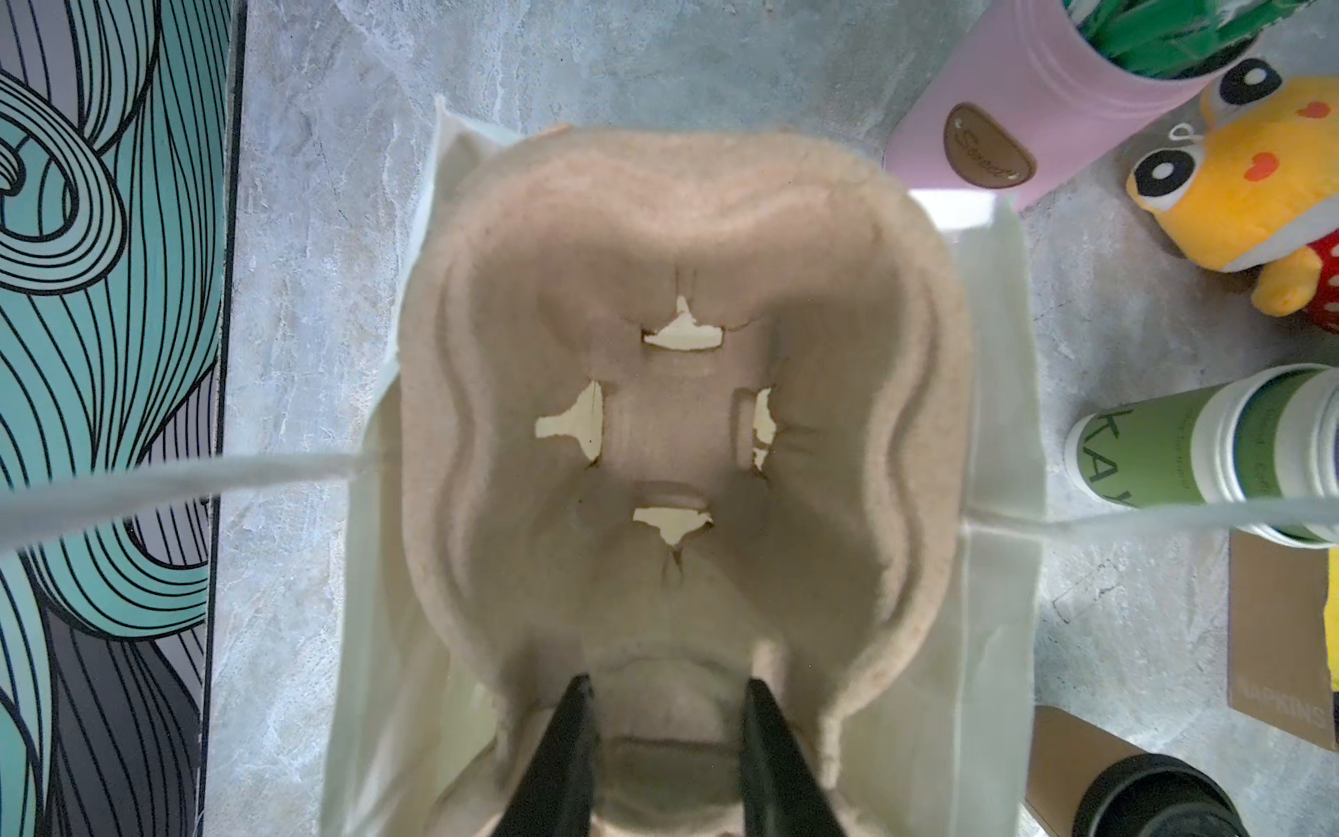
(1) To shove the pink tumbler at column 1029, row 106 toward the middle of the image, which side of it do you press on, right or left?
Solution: right
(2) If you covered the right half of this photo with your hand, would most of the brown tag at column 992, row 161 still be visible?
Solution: no
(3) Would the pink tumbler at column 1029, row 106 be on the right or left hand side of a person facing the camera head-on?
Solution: left
